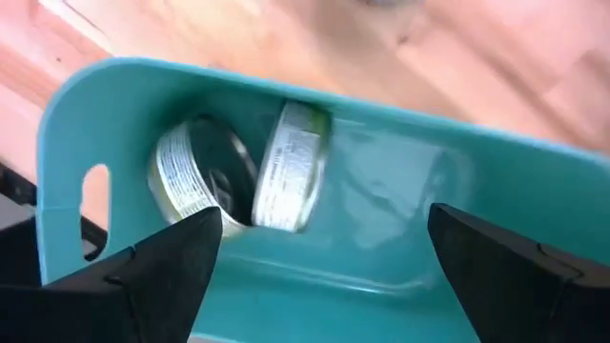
1. Checking alignment with the can at (289, 185): does the arm go left or right?
Left
2. Where does the bin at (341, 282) sit, left or right, with respect to the gripper?
Right
3. Tell me the distance from the camera to the bin. Roughly is fine.
28 centimeters
4. Is the can at (289, 185) beyond where the jaws end up after a 4 centimeters advance along their pointing direction? True or false?
True
